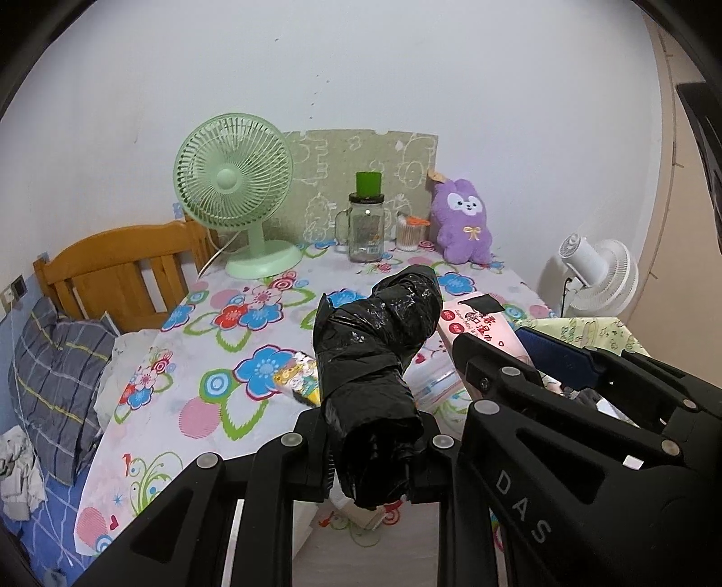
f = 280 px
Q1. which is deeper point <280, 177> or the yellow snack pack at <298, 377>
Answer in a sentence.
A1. My answer is point <280, 177>.

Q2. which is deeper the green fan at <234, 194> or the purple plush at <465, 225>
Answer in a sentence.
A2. My answer is the purple plush.

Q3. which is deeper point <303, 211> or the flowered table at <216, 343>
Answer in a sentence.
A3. My answer is point <303, 211>.

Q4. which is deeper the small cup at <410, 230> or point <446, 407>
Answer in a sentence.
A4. My answer is the small cup at <410, 230>.

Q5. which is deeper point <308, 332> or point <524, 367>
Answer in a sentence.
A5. My answer is point <308, 332>.

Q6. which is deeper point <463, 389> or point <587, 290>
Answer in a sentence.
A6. My answer is point <587, 290>.

